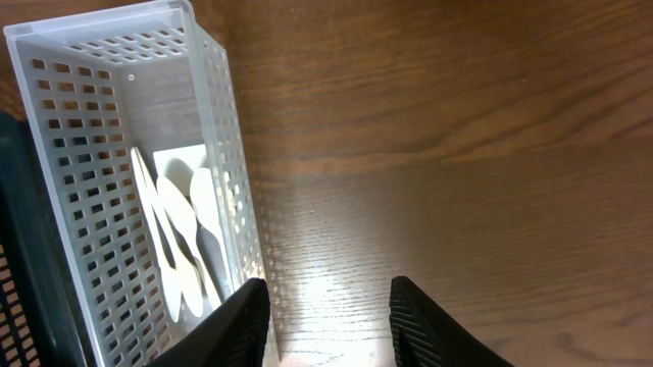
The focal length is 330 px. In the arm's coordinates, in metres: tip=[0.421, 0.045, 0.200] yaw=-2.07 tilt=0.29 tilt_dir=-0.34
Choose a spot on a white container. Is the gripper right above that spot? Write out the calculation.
White container: pixel (120, 67)
Spot straight below the gripper: (335, 186)
Error right in the picture: about -0.191 m
Error up in the picture: about 0.106 m
Picture right, in the arm's axes = (cos(yaw), sin(yaw)) = (cos(-2.07), sin(-2.07)) = (-0.479, -0.878)
Picture up, in the arm's axes = (-sin(yaw), cos(yaw)) = (0.878, -0.479)
Move = error right * picture right + error up * picture up = -0.191 * (-0.479, -0.878) + 0.106 * (0.878, -0.479) = (0.185, 0.117) m
Target = tip + move = (0.421, 0.045) + (0.185, 0.117) = (0.606, 0.162) m
Distance to move = sqrt(0.185^2 + 0.117^2) = 0.219 m
Lined up (within 0.02 m)? 0.219 >= 0.02, so no
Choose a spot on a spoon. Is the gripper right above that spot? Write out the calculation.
Spoon: pixel (180, 212)
Spot straight below the gripper: (335, 186)
Error right in the picture: about -0.143 m
Error up in the picture: about -0.024 m
Picture right, in the arm's axes = (cos(yaw), sin(yaw)) = (cos(-2.07), sin(-2.07)) = (-0.479, -0.878)
Picture up, in the arm's axes = (-sin(yaw), cos(yaw)) = (0.878, -0.479)
Move = error right * picture right + error up * picture up = -0.143 * (-0.479, -0.878) + (-0.024) * (0.878, -0.479) = (0.047, 0.137) m
Target = tip + move = (0.421, 0.045) + (0.047, 0.137) = (0.468, 0.182) m
Distance to move = sqrt(0.047^2 + 0.137^2) = 0.145 m
Lined up (within 0.02 m)? 0.145 >= 0.02, so no
